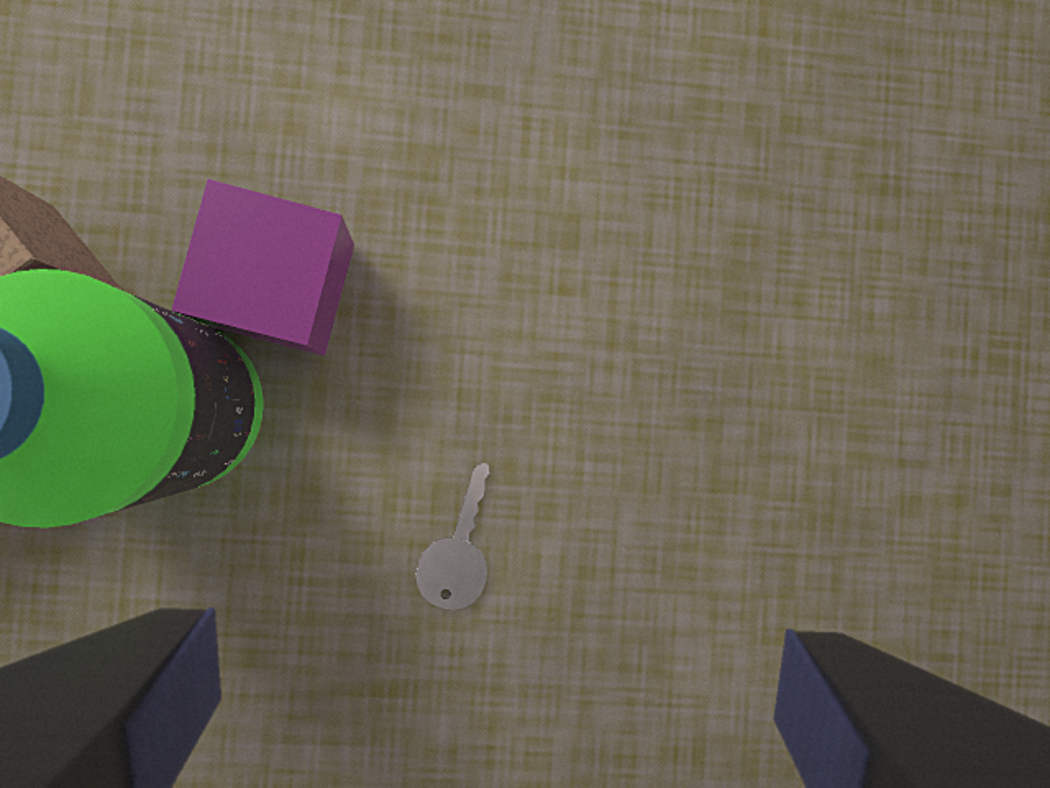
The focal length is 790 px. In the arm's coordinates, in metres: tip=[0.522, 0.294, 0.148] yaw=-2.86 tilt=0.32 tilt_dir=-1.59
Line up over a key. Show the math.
Key: pixel (456, 557)
Going straight down, the gripper lands at: (452, 505)
Error right in the picture: about 0.002 m
Error up in the picture: about -0.019 m
Picture right, in the arm's axes = (cos(yaw), sin(yaw)) = (cos(-2.86), sin(-2.86)) = (-0.961, -0.278)
Picture up, in the arm's axes = (-sin(yaw), cos(yaw)) = (0.278, -0.961)
Move = error right * picture right + error up * picture up = 0.002 * (-0.961, -0.278) + (-0.019) * (0.278, -0.961) = (-0.007, 0.018) m
Goal = tip + move = (0.522, 0.294) + (-0.007, 0.018) = (0.515, 0.312) m
Distance to move = sqrt((-0.007)^2 + 0.018^2) = 0.019 m
Lined up before moving (within 0.02 m)? 0.019 < 0.02, so yes
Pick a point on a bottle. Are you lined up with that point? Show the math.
Bottle: pixel (54, 399)
Going straight down, the gripper lands at: (452, 505)
Error right in the picture: about -0.091 m
Error up in the picture: about 0.035 m
Picture right, in the arm's axes = (cos(yaw), sin(yaw)) = (cos(-2.86), sin(-2.86)) = (-0.961, -0.278)
Picture up, in the arm's axes = (-sin(yaw), cos(yaw)) = (0.278, -0.961)
Move = error right * picture right + error up * picture up = -0.091 * (-0.961, -0.278) + 0.035 * (0.278, -0.961) = (0.097, -0.008) m
Goal = tip + move = (0.522, 0.294) + (0.097, -0.008) = (0.619, 0.286) m
Distance to move = sqrt(0.097^2 + (-0.008)^2) = 0.097 m
Lined up (within 0.02 m)? 0.097 >= 0.02, so no
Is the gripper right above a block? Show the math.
Block: pixel (264, 268)
Going straight down, the gripper lands at: (452, 505)
Error right in the picture: about -0.065 m
Error up in the picture: about 0.080 m
Picture right, in the arm's axes = (cos(yaw), sin(yaw)) = (cos(-2.86), sin(-2.86)) = (-0.961, -0.278)
Picture up, in the arm's axes = (-sin(yaw), cos(yaw)) = (0.278, -0.961)
Move = error right * picture right + error up * picture up = -0.065 * (-0.961, -0.278) + 0.080 * (0.278, -0.961) = (0.085, -0.059) m
Goal = tip + move = (0.522, 0.294) + (0.085, -0.059) = (0.607, 0.235) m
Distance to move = sqrt(0.085^2 + (-0.059)^2) = 0.103 m
Lined up (within 0.02 m)? 0.103 >= 0.02, so no
